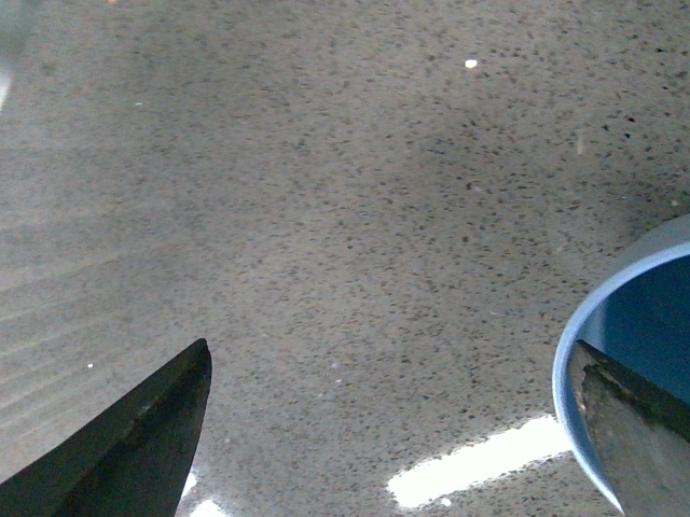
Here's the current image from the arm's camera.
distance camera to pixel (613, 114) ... 6.8 in
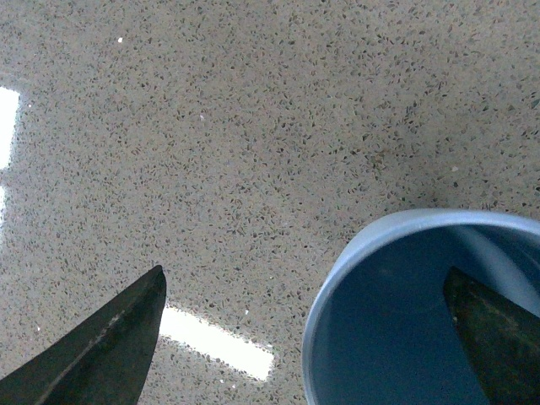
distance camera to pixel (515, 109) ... 6.4 in
